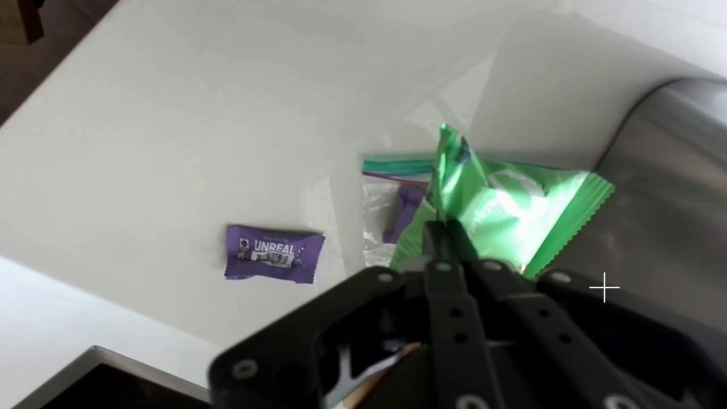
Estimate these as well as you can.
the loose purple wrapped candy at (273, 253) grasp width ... 3.8 centimeters
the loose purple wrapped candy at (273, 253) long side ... 7.2 centimeters
